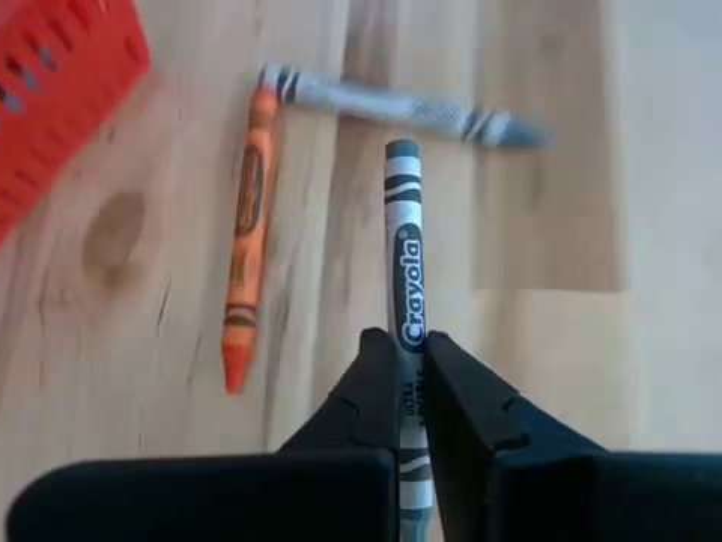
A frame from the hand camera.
i need the depth for the grey crayon at (x=405, y=256)
Use cm.
10.5cm

the surface at (x=479, y=387) further from lens than the orange crayon at (x=245, y=238)
Return a boolean.
False

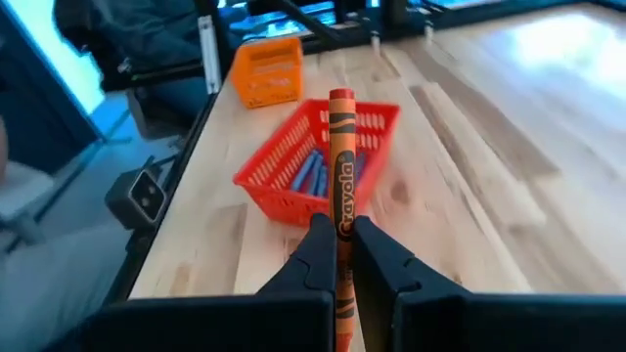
i need the depth for the orange crayon at (x=340, y=186)
Use cm.
9.8cm

the surface at (x=75, y=266) further from lens than the surface at (x=262, y=253)
Return a boolean.
True

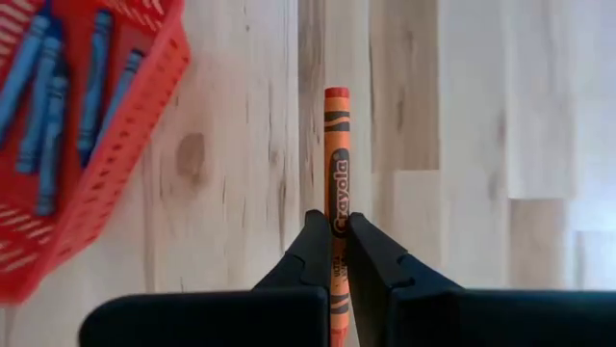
i need the depth for the surface at (x=30, y=181)
Use cm.
18.0cm

the orange crayon at (x=336, y=165) further from lens than the surface at (x=454, y=123)
Return a boolean.
False

